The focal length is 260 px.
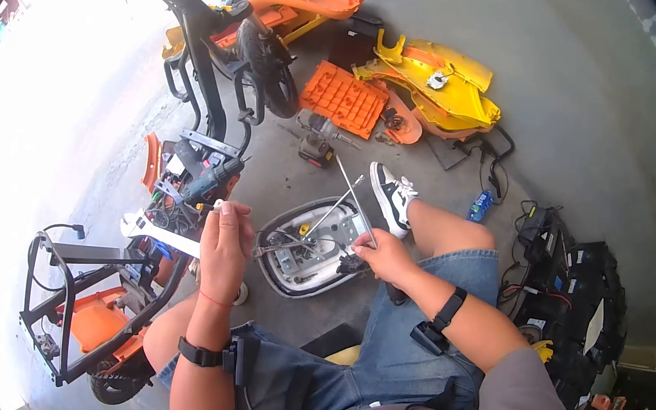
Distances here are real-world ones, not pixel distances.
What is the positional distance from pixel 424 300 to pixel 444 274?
9.2 cm

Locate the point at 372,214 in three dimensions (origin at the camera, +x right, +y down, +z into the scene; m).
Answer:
(0.164, 0.034, 0.936)

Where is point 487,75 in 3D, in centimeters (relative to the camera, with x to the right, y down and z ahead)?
(60.1, -49.3, 75.0)

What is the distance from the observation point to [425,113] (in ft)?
2.660

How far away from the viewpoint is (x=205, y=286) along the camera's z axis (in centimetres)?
28.0

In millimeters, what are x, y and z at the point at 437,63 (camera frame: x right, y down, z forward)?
(440, -572, 866)

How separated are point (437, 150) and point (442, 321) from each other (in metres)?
0.843

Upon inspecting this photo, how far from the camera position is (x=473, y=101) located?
0.796 meters

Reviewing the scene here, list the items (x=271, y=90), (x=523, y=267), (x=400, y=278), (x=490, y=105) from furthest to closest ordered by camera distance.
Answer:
(x=523, y=267)
(x=490, y=105)
(x=271, y=90)
(x=400, y=278)

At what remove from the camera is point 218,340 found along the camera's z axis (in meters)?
0.270

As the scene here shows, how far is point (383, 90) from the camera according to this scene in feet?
3.418

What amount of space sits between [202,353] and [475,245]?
1.535 feet

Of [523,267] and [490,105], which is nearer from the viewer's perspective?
[490,105]

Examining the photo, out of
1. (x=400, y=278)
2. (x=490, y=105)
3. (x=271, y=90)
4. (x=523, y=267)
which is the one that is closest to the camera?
(x=400, y=278)

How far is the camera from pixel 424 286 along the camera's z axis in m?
0.377

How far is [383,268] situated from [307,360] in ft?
0.785

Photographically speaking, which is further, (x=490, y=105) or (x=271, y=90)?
(x=490, y=105)

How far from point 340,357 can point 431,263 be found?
30.5 cm

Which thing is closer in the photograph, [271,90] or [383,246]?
[383,246]

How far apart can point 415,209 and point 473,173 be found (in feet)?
1.817

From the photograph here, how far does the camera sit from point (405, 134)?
99.8 centimetres

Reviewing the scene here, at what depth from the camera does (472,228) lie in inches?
18.08

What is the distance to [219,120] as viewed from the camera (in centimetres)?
65.4
